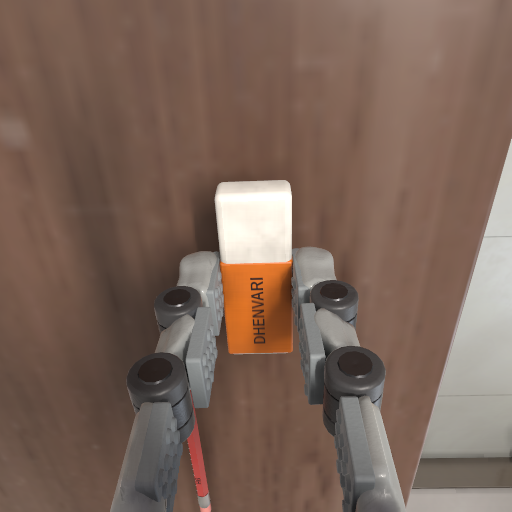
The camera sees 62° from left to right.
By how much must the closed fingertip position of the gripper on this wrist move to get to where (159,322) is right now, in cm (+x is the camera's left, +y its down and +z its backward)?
(2.6, 0.5, 1.5)

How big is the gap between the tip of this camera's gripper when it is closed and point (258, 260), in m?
0.011

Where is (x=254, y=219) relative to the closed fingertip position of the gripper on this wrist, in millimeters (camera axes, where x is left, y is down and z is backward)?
(1, -23, 7)

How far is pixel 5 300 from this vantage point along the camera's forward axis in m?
0.193

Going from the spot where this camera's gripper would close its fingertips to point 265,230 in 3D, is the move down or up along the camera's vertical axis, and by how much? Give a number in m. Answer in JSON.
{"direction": "up", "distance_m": 0.020}

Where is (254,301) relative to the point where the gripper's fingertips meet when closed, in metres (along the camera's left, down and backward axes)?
(0.001, 0.002, -0.009)

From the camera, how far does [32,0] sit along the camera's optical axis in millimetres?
131

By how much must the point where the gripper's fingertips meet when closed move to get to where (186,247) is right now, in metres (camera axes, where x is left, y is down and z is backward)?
(0.029, -0.016, -0.048)

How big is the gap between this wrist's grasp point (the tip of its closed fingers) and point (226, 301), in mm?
14

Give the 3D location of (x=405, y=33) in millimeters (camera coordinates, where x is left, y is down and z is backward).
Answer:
(-47, -70, -135)

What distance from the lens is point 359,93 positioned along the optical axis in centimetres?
14.5

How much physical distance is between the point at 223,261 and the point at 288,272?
0.067 feet

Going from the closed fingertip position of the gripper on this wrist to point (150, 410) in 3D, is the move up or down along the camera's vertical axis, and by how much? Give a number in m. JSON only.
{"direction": "down", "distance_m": 0.019}

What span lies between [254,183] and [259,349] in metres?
0.059

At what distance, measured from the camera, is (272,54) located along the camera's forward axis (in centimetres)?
13.9

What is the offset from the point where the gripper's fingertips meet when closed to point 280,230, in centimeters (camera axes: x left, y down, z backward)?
(-0.7, -2.0, 0.5)

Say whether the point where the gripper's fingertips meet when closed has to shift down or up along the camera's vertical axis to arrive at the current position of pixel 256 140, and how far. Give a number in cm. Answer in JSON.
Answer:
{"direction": "up", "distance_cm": 5.4}

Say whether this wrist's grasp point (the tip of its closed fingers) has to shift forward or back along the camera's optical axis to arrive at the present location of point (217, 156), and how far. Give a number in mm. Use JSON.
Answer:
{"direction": "forward", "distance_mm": 27}

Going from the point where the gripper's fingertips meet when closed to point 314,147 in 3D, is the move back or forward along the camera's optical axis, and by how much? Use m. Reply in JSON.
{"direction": "forward", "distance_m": 0.025}

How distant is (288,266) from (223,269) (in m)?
0.020
